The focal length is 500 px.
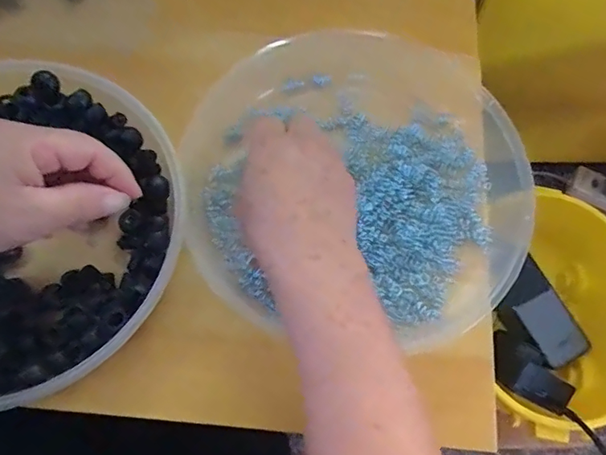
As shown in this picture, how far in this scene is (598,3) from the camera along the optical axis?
2.742ft

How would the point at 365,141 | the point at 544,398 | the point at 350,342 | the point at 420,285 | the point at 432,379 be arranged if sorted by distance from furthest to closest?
the point at 544,398 > the point at 365,141 > the point at 420,285 > the point at 432,379 > the point at 350,342

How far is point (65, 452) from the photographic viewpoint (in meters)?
0.316

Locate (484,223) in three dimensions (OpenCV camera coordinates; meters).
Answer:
(0.131, -0.003, 0.364)

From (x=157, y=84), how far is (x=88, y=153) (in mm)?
405

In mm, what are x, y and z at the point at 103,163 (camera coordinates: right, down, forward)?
(-112, -36, 283)

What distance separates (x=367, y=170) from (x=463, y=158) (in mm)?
78

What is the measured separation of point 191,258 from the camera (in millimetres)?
325

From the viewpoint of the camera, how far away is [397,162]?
374mm

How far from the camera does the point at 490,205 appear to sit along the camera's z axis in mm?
368

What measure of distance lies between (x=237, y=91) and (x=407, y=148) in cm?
13.4

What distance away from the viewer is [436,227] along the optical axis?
356 millimetres

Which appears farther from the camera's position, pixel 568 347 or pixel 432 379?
pixel 568 347

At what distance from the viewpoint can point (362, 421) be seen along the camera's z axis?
0.785 feet

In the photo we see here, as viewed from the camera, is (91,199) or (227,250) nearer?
(91,199)

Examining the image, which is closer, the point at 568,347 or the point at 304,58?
the point at 304,58

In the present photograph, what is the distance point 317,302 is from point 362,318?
0.024 m

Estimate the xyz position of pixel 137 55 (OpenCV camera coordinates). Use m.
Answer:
(-0.195, -0.201, 0.590)

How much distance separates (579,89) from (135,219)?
87.9 cm

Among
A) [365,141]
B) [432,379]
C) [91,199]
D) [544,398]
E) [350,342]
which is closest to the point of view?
[350,342]

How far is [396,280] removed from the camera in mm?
341

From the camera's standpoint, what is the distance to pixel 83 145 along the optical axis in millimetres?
268

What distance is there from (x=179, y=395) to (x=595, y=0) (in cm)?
90.0
